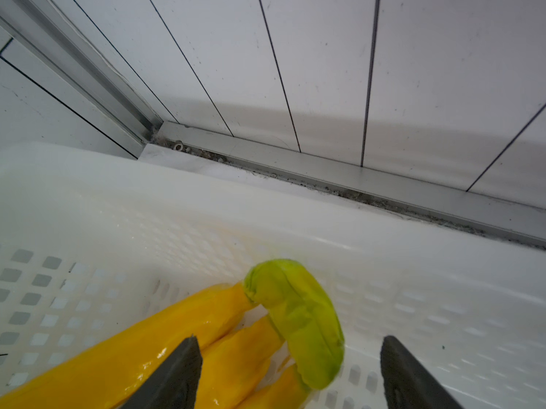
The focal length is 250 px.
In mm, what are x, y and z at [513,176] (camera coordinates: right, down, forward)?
(162, -18, 160)

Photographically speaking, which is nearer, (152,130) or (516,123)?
(516,123)

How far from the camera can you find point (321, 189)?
0.763ft

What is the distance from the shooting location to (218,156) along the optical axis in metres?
0.280

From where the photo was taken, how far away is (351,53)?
139 mm

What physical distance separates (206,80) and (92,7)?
97 millimetres

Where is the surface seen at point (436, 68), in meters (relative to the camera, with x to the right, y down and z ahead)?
(0.084, -0.066, 0.125)

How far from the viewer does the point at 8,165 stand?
0.131 m

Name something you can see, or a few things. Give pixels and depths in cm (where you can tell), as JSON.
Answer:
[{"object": "basket", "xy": [183, 200], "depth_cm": 9.3}, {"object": "banana", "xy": [145, 351]}]

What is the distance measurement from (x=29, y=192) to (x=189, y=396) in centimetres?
13.5

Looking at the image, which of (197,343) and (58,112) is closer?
(197,343)

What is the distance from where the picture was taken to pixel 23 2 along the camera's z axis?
0.673ft

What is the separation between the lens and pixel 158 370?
0.240ft

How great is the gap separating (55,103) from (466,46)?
0.332 metres

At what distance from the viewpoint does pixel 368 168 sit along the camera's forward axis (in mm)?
226

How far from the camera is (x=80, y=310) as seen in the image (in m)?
0.179

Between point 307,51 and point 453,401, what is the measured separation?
0.164m

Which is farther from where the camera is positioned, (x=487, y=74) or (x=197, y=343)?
(x=487, y=74)
